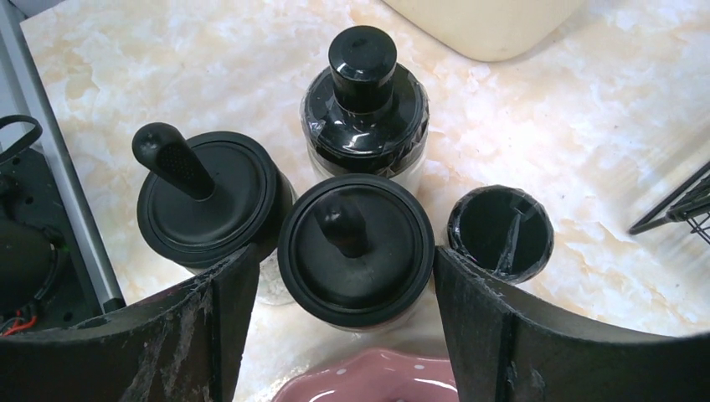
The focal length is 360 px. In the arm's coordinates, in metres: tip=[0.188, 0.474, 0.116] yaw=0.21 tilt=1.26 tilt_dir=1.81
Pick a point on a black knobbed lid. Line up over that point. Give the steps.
Black knobbed lid: at (356, 242)
Spot straight below the gripper: (345, 253)
Offset right in the picture ≈ 0.006 m
Offset up in the picture ≈ -0.004 m
Picture right, in the arm's axes = (cos(yaw), sin(yaw)) = (cos(0.21), sin(0.21)) = (0.978, 0.208)
Picture up, in the arm's axes = (-sin(yaw), cos(yaw)) = (-0.208, 0.978)
Move = offset right × picture right + offset up × picture up = 0.006 × (0.978, 0.208) + (-0.004) × (-0.208, 0.978) = (0.007, -0.003) m
Target = tip + move = (0.188, 0.474) + (0.007, -0.003) = (0.195, 0.471) m
Length of the move = √(0.007² + (-0.003)²) = 0.008 m
Lined up to begin with (within 0.02 m)? 0.008 < 0.02, so yes
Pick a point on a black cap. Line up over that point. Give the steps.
Black cap: at (363, 49)
Spot straight below the gripper: (345, 253)
Offset right in the picture ≈ 0.010 m
Offset up in the picture ≈ 0.062 m
Picture right, in the arm's axes = (cos(yaw), sin(yaw)) = (cos(0.21), sin(0.21)) = (0.978, 0.208)
Picture up, in the arm's axes = (-sin(yaw), cos(yaw)) = (-0.208, 0.978)
Move = offset right × picture right + offset up × picture up = 0.010 × (0.978, 0.208) + 0.062 × (-0.208, 0.978) = (-0.003, 0.063) m
Target = tip + move = (0.188, 0.474) + (-0.003, 0.063) = (0.185, 0.537) m
Length of the move = √((-0.003)² + 0.063²) = 0.063 m
Lined up to begin with (within 0.02 m)? 0.063 ≥ 0.02, so no
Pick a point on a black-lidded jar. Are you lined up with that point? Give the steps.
Black-lidded jar: at (366, 102)
Spot straight below the gripper: (345, 253)
Offset right in the picture ≈ 0.010 m
Offset up in the picture ≈ 0.054 m
Picture right, in the arm's axes = (cos(yaw), sin(yaw)) = (cos(0.21), sin(0.21)) = (0.978, 0.208)
Picture up, in the arm's axes = (-sin(yaw), cos(yaw)) = (-0.208, 0.978)
Move = offset right × picture right + offset up × picture up = 0.010 × (0.978, 0.208) + 0.054 × (-0.208, 0.978) = (-0.001, 0.055) m
Target = tip + move = (0.188, 0.474) + (-0.001, 0.055) = (0.187, 0.529) m
Length of the move = √((-0.001)² + 0.055²) = 0.055 m
Lined up (within 0.02 m)? 0.055 ≥ 0.02, so no
